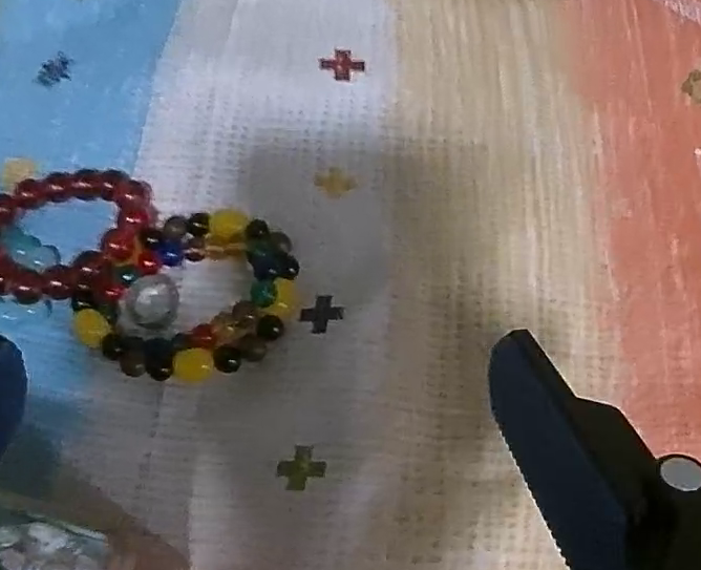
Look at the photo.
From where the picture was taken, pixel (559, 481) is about 0.092 m away.
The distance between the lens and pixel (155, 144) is 0.259 m.
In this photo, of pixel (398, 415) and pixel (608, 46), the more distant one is pixel (608, 46).
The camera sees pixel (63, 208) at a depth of 0.248 m.
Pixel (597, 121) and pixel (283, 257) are 0.150 m apart.
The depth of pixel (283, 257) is 0.236 m.
